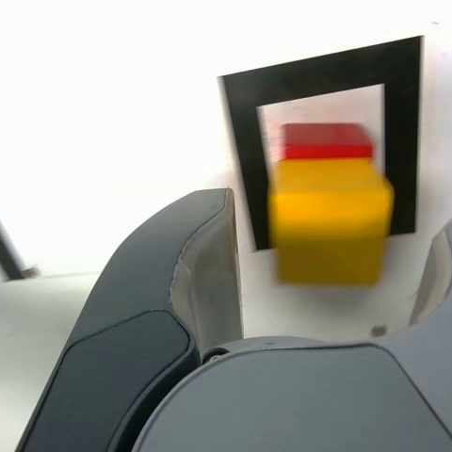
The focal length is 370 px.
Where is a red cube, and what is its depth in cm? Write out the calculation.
Location: (328, 141)
Edges: (283, 141), (371, 140)
Size in pixels = sqrt((371 - 283)^2 + (141 - 140)^2) = 88 px
Real size ≈ 4.0 cm
Distance from the camera = focal length * real size / size in pixels = 370 * 4.0 / 88 = 16.8 cm
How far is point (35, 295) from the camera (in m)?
0.28
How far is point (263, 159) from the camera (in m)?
0.21
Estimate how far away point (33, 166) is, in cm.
22.5
